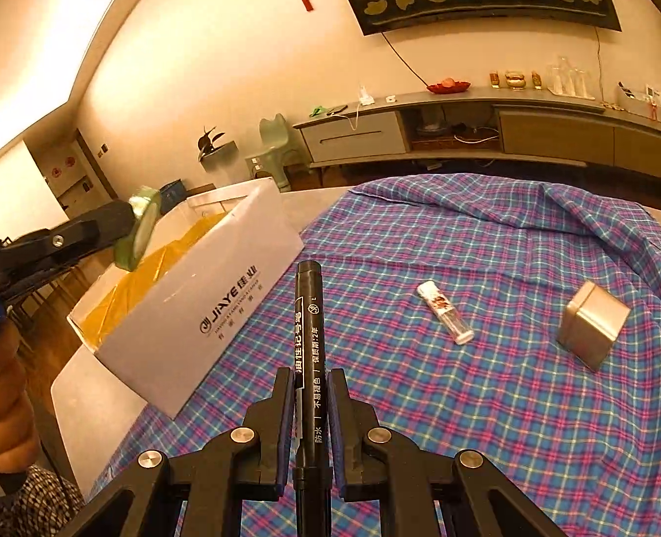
Query: How long would a straight line from the spot at (x=487, y=167) to the spot at (x=431, y=469) be (centimeters)? Number only.
Result: 164.7
Query: How long would a straight line from the spot at (x=353, y=458) to the spot at (x=540, y=343) be (centimeters)? Number only.
Result: 22.2
Query: How long would a straight line from the spot at (x=230, y=256) to the spot at (x=144, y=81) be (centimeters)? Number only.
Result: 324.0
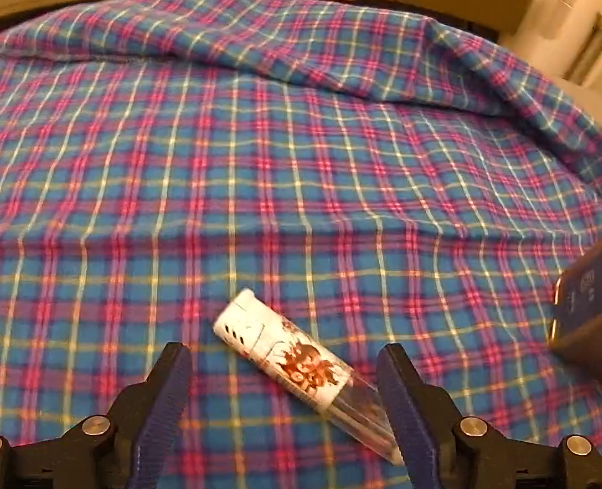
Query: How long would a straight line from the spot at (x=403, y=393) to the spot at (x=517, y=309) be (centimeters)? Number only.
Result: 10.2
Query: How long would a straight line from the spot at (x=98, y=63) to the spot at (x=252, y=54) be (centimeters)? Number only.
Result: 10.3
Query: How long would a straight line from the spot at (x=566, y=223) to the spot at (x=355, y=344) be (centimeters)? Number only.
Result: 16.7
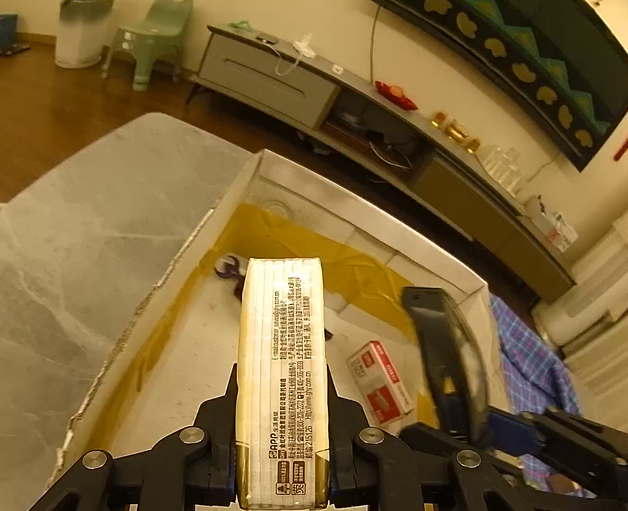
Query: How long would a straight line from the spot at (x=48, y=132) to the spot at (x=47, y=351) be (centimeters)? Number only.
Result: 128.1
Query: How long would a straight line from the spot at (x=442, y=80) to the spot at (x=195, y=80) be (centimeters)? Number only.
Result: 118.7
Query: How long would a straight line from the spot at (x=205, y=111) to the spot at (x=293, y=427) be (centimeters)? Number only.
Result: 165.8
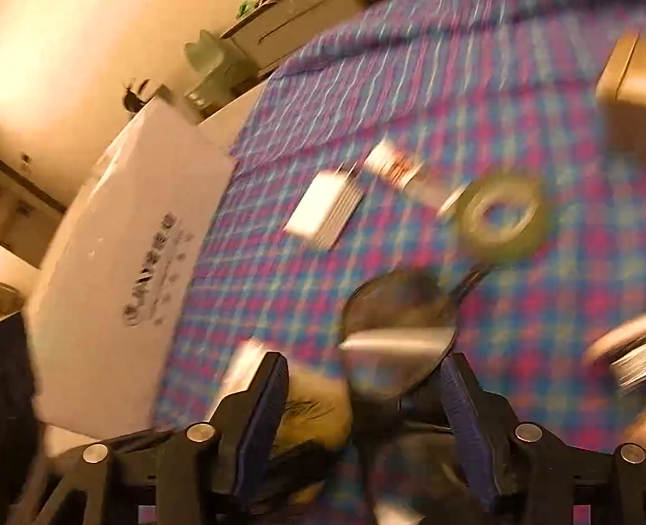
Query: How long would a straight line from the spot at (x=278, y=71) to the spot at (x=123, y=506) be (centimeters)? Number only.
Result: 46.6
Query: How long would a straight line from the spot at (x=326, y=95) to the spot at (x=225, y=122) be (centimeters)? Number only.
Result: 23.7
Query: How long would a straight line from the spot at (x=292, y=107) to the spot at (x=132, y=330) be (centimeters)? Number only.
Result: 27.2
